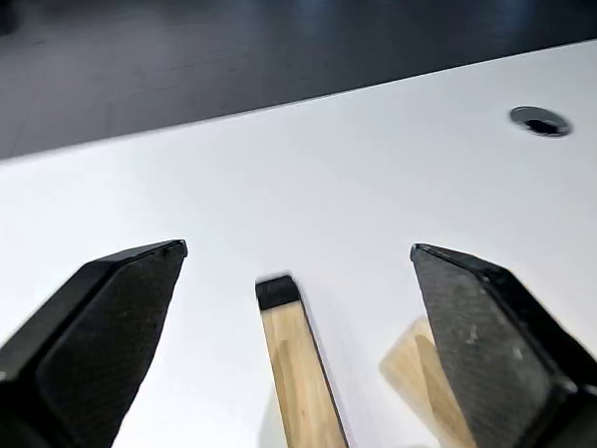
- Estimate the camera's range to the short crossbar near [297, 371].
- 14.9 cm
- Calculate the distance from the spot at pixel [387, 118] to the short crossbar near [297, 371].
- 28.5 cm
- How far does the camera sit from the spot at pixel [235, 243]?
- 22.5 cm
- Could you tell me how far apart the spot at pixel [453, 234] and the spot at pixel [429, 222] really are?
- 2.0 cm
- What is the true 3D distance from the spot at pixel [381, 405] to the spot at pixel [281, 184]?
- 18.5 cm
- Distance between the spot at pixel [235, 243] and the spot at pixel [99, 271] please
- 15.7 cm
